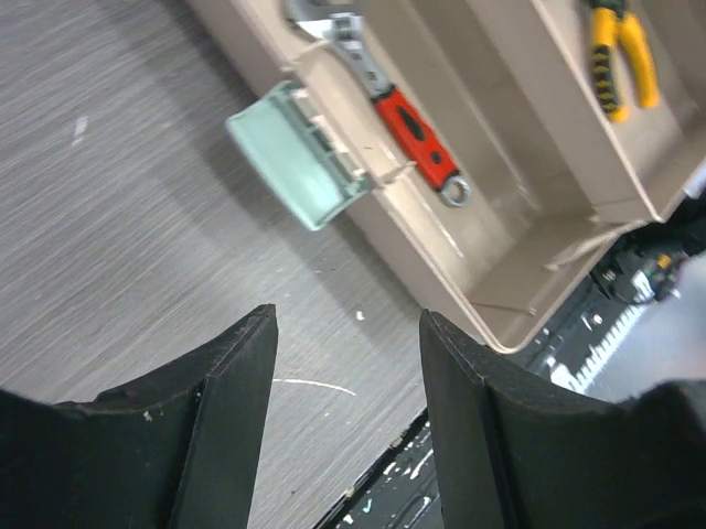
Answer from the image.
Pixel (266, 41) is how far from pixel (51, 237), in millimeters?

~210 millimeters.

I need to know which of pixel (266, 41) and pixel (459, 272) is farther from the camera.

Pixel (459, 272).

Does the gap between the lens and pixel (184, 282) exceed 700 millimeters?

No.

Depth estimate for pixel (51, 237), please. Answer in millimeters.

~313 millimeters.

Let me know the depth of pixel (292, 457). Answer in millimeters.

~374 millimeters.

